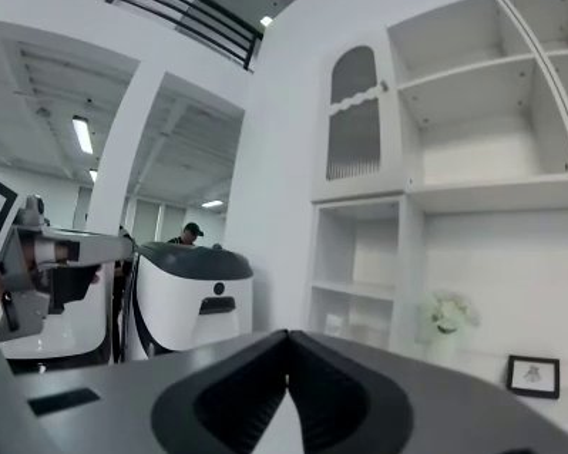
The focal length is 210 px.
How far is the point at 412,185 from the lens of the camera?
510 millimetres

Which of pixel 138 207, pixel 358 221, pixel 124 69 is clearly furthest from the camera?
pixel 138 207

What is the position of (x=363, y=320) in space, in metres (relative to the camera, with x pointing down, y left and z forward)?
(0.356, -0.298, 0.737)

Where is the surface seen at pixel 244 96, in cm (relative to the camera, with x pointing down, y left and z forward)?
(-126.9, 39.5, 186.9)

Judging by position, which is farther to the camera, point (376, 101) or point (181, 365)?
point (376, 101)

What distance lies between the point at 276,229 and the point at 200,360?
114.0 cm

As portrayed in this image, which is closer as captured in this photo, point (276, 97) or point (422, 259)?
point (422, 259)

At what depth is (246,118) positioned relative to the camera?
179.3cm

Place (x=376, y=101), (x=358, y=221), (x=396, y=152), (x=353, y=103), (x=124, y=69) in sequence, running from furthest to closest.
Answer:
(x=124, y=69)
(x=358, y=221)
(x=353, y=103)
(x=376, y=101)
(x=396, y=152)

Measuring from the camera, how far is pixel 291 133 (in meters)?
1.261

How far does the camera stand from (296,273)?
1045mm

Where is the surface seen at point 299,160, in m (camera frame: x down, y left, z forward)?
(-0.374, -0.086, 1.158)

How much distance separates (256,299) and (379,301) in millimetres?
769

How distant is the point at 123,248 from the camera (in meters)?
0.191

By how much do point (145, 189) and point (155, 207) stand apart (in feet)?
3.179

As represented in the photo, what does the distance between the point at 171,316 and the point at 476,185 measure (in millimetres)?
1012

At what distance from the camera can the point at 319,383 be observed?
0.080 meters

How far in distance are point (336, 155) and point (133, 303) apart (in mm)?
1015

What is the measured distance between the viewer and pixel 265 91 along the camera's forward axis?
64.47 inches

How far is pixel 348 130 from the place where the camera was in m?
0.612

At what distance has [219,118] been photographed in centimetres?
236.8

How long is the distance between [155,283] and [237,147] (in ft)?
8.636
